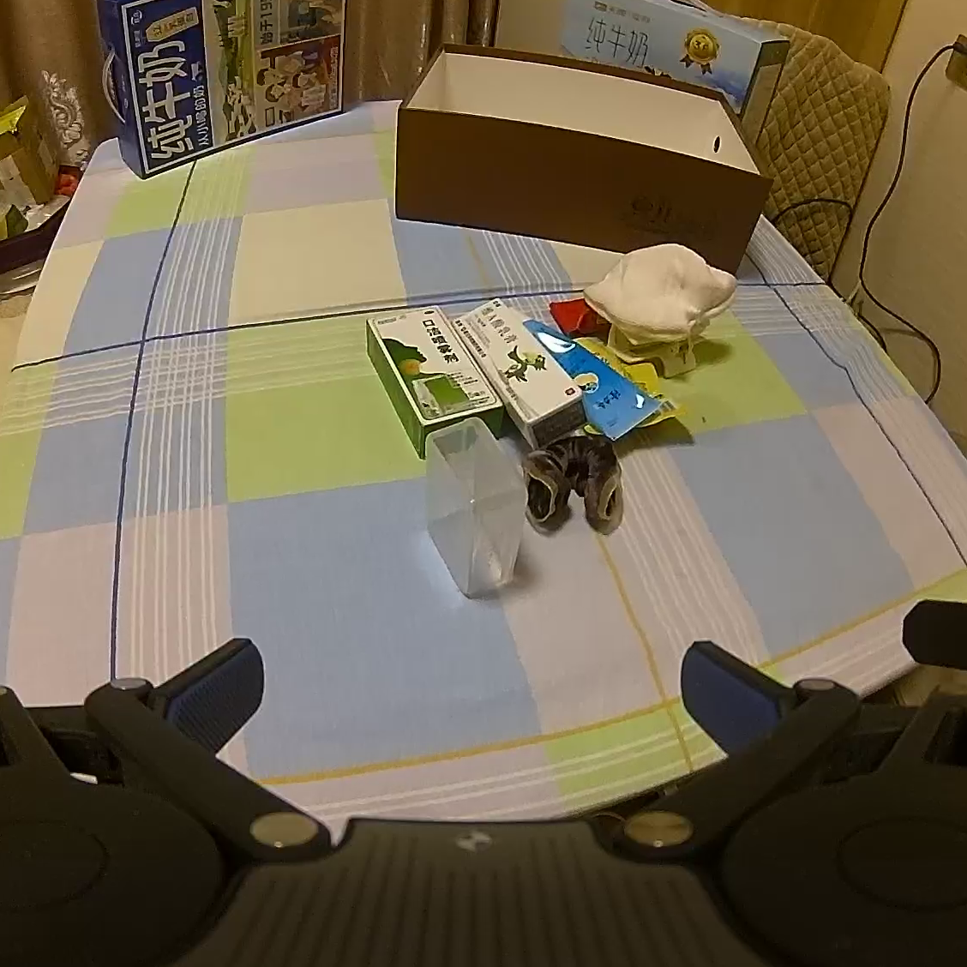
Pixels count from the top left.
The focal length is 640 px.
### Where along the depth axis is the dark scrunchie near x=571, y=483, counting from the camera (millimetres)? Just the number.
400

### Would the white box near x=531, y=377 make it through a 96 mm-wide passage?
yes

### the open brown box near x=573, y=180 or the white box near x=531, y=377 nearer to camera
white box

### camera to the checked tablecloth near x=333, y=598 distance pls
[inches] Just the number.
13.6

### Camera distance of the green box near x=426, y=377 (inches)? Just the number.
16.3

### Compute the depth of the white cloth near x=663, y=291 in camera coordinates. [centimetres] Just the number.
45.0

